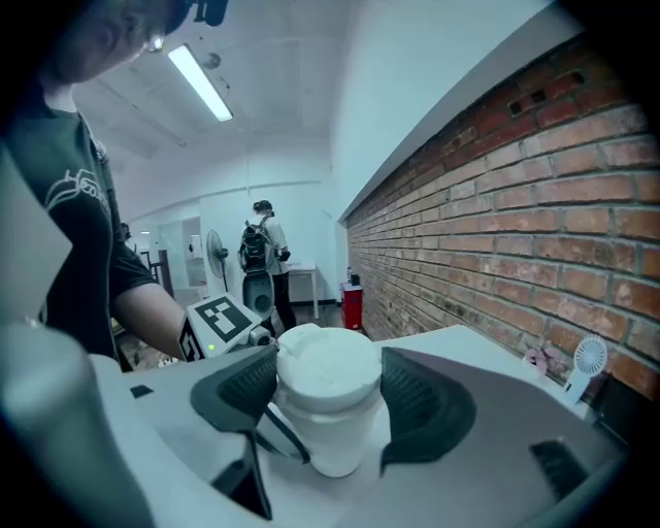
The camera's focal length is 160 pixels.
Operator: Depth reading at point (319, 123) in meters?
Robot: 1.95
Operator: Give an estimate of the distance between point (215, 245) and point (380, 276). I need it in meters.
Robot: 2.26
Operator: how much further back is point (299, 162) compared to point (380, 276)
I need it in meters.
Robot: 1.02
Operator: How far from the camera would you say point (334, 231) is in meters?
Robot: 2.34
Operator: between point (269, 373) and point (215, 245) which is further from camera
Robot: point (215, 245)
Operator: Estimate the true distance between point (319, 123) and point (216, 229). I need it in meters.
Robot: 2.41
Operator: please estimate depth for point (216, 229)
I need it in meters.
Robot: 2.22
